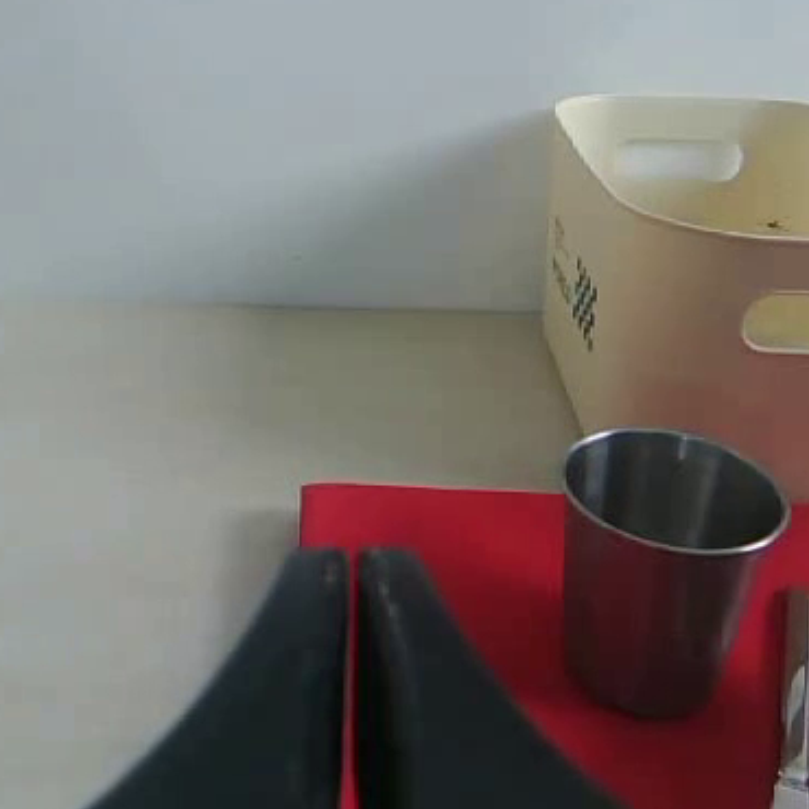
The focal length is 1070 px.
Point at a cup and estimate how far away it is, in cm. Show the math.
Position in the image: (663, 598)
Edges: (676, 434), (676, 718)
Span in the image = 718 - 434 = 284 px
Physical span ≈ 10.3 cm
Depth = focal length * physical span / span in the image = 1070 * 10.3 / 284 = 38.8 cm
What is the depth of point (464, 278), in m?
0.705
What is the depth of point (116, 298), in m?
0.708
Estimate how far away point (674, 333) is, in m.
0.473
